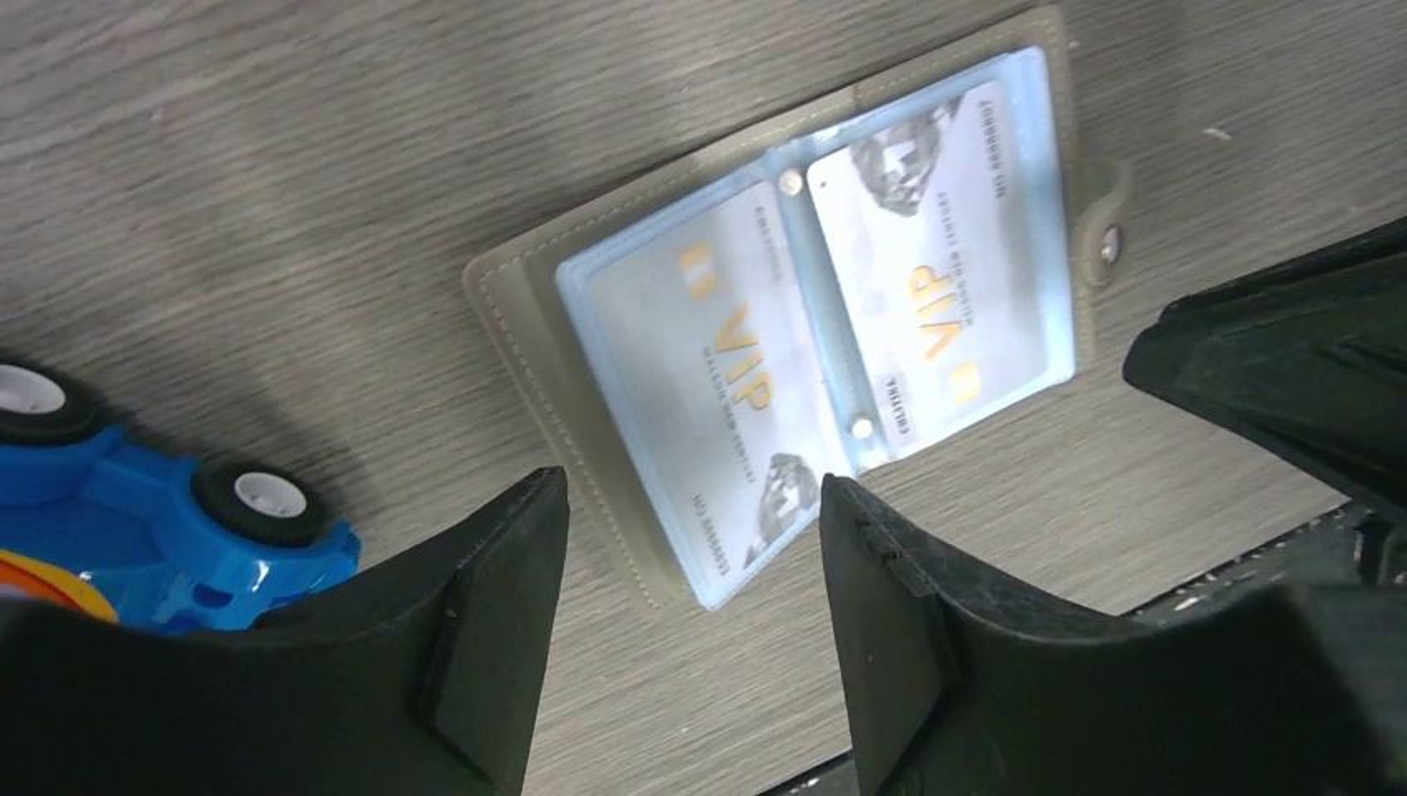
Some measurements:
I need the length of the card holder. 17.9 centimetres.
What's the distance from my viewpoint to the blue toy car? 14.1 centimetres.
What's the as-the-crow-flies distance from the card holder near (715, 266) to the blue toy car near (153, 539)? 12.9 centimetres.
